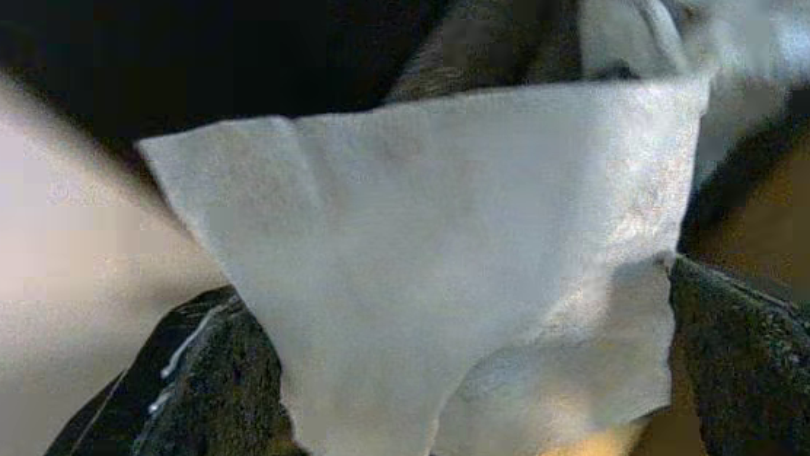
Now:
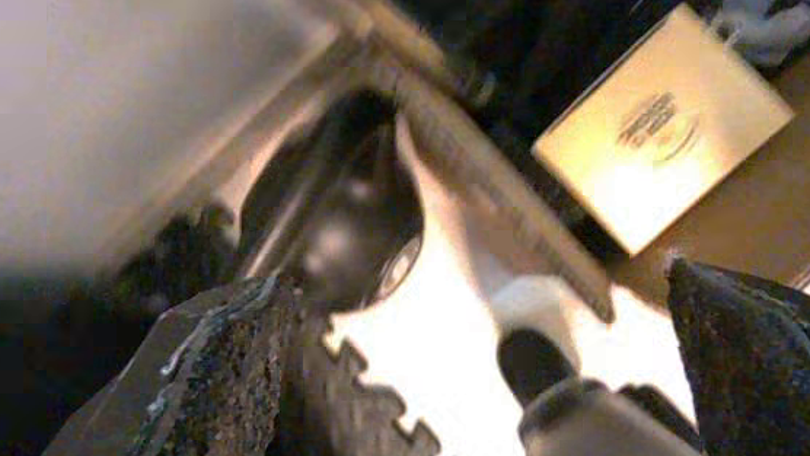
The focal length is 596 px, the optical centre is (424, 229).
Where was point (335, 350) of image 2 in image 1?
out of view
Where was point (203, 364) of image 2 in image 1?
on the gripper
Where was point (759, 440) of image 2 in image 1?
on the gripper
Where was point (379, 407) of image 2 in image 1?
out of view
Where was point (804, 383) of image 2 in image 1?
on the gripper
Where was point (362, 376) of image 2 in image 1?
out of view
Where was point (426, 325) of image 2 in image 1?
out of view
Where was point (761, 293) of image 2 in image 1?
on the gripper
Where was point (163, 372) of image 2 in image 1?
on the gripper
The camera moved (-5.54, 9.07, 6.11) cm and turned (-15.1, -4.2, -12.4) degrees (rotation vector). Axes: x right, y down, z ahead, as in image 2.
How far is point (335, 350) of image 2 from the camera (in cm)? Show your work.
Match in image 1: out of view, so can't triangulate
Depth ~ 68.7 cm
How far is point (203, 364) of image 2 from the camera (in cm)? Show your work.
Match in image 1: it moves with the camera, so can't triangulate
Depth ~ 6.9 cm
